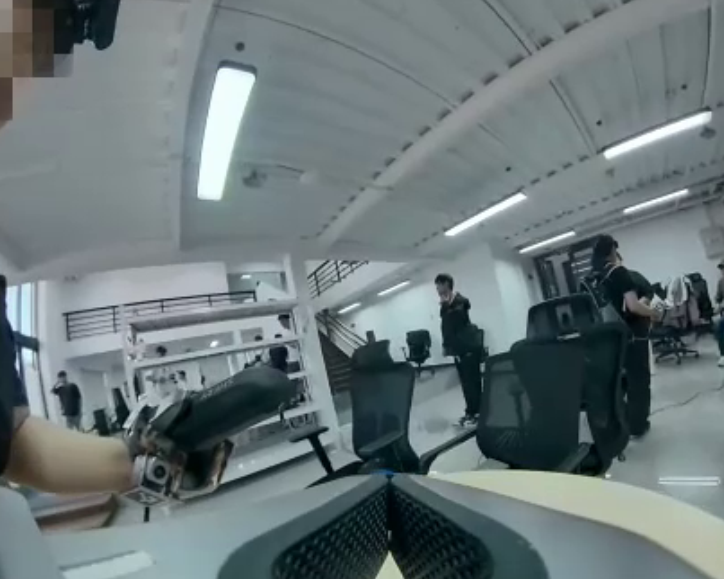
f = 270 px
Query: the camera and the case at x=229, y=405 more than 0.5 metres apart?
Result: No.
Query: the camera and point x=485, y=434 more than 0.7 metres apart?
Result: Yes.
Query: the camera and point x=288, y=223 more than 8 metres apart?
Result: No.
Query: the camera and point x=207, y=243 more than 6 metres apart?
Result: No.
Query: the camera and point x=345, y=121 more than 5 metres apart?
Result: No.
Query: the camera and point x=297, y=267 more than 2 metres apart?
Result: Yes.
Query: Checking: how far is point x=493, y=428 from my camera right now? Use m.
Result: Approx. 0.99 metres.
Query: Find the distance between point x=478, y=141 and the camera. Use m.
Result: Approx. 2.51 metres.
